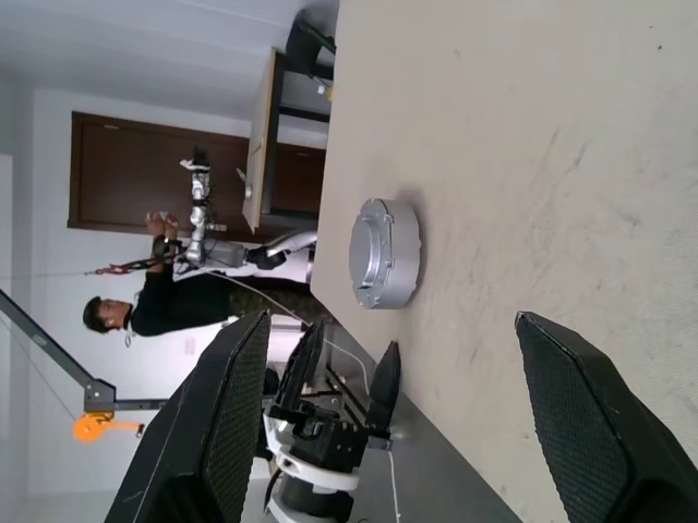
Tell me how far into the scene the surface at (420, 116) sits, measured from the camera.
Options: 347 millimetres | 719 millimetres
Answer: 347 millimetres
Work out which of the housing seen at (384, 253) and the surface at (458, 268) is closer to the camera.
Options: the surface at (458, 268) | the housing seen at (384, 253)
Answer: the surface at (458, 268)
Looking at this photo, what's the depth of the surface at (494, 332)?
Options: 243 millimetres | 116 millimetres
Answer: 243 millimetres
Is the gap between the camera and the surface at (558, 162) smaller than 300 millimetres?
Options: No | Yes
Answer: Yes
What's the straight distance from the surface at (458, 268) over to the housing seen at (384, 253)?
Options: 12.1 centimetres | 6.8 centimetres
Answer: 6.8 centimetres
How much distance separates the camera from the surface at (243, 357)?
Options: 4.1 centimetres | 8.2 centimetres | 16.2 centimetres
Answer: 8.2 centimetres
